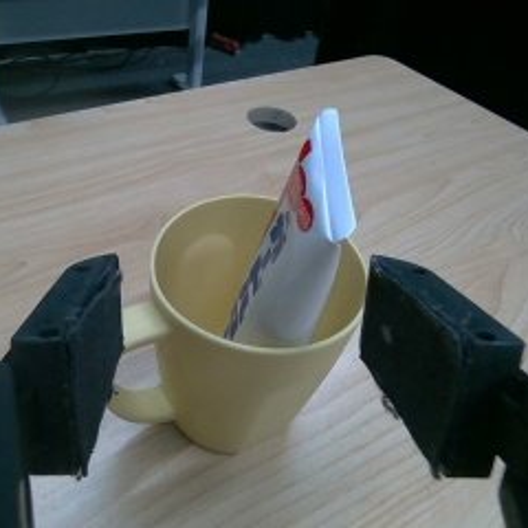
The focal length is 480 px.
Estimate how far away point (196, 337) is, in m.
0.164
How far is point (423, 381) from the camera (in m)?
0.079
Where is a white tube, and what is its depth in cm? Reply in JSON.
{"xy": [295, 236], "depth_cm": 13.7}
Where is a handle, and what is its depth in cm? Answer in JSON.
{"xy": [144, 403], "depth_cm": 22.1}
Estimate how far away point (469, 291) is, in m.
0.329
